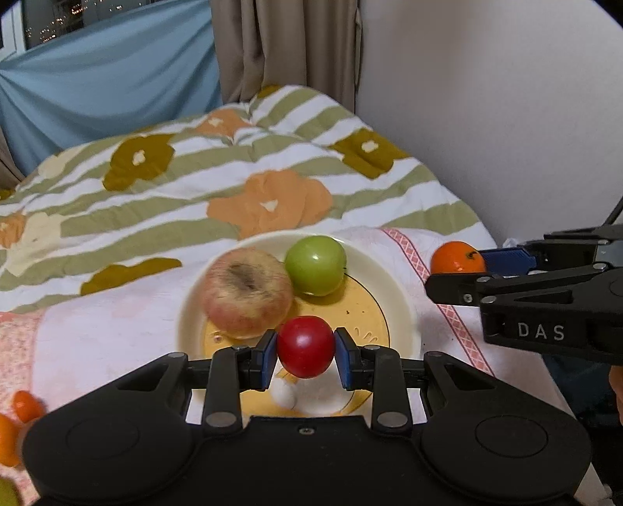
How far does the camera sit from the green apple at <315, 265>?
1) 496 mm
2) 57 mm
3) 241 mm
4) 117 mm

3) 241 mm

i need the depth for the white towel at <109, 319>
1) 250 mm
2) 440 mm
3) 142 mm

1) 250 mm

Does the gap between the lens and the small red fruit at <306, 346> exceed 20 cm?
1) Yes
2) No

2) No

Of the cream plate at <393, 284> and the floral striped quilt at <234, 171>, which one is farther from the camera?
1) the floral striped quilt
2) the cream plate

1) the floral striped quilt

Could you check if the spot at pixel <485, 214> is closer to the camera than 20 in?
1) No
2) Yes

1) No

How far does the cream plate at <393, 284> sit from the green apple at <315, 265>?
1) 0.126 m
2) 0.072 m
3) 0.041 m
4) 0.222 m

2) 0.072 m

